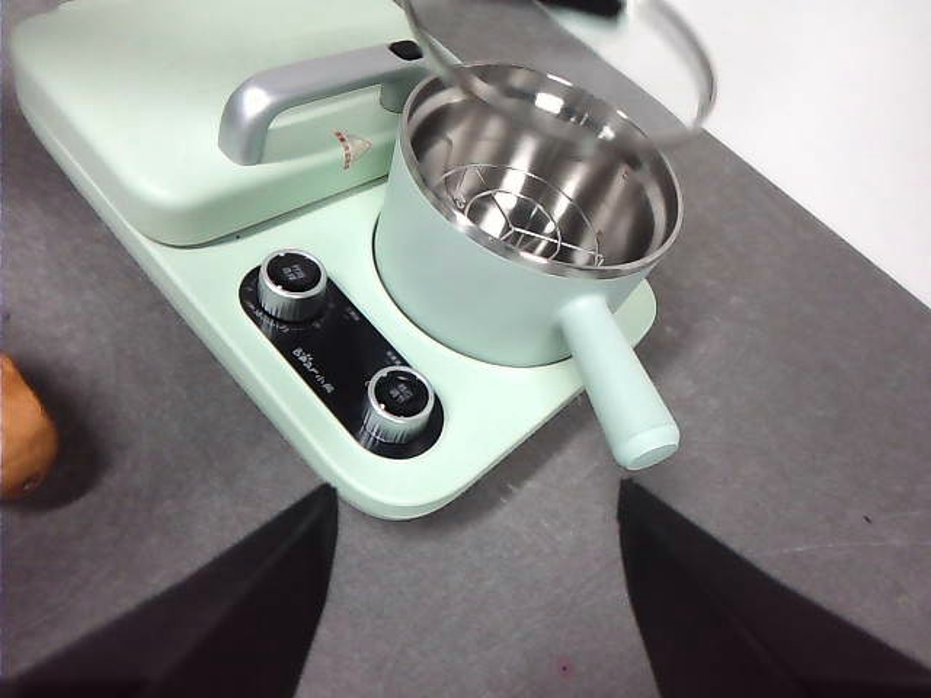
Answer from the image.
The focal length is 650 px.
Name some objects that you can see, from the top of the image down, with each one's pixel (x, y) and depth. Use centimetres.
- mint green saucepan: [515, 236]; 40.8 cm
- mint green electric cooker: [262, 240]; 36.4 cm
- brown round object: [29, 438]; 28.3 cm

